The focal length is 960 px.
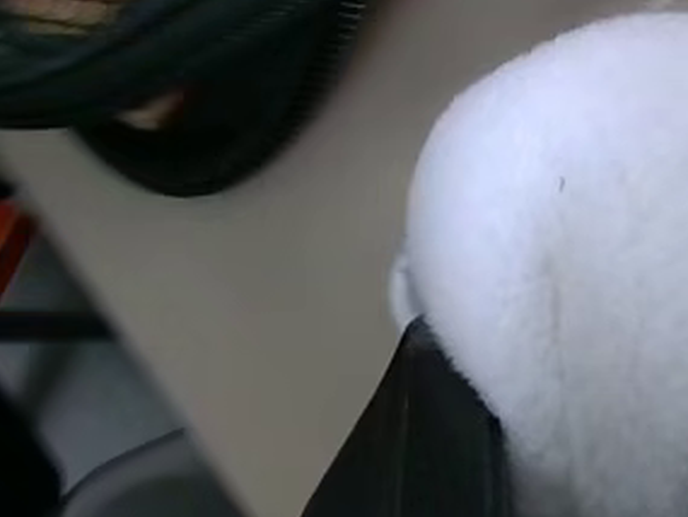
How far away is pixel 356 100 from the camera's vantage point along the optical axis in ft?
0.57

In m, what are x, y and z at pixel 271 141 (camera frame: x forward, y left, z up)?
(0.173, 0.012, 0.021)

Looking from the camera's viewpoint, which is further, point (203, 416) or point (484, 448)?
point (203, 416)

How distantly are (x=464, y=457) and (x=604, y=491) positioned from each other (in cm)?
1.1

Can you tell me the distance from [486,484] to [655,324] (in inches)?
0.61

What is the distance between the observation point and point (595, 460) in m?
0.07

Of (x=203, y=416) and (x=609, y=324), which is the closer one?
(x=609, y=324)

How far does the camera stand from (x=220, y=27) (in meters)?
0.14

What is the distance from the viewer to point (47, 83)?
0.15 metres

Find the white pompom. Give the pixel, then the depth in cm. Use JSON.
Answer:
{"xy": [624, 286], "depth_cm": 6.3}

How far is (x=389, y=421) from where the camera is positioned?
7.0 cm

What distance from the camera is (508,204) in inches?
2.61

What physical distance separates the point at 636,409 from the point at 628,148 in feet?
0.06

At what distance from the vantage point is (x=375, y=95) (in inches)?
6.79

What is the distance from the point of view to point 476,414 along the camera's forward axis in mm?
68

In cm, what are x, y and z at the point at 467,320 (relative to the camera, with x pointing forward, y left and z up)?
(6.9, -0.9, -0.4)
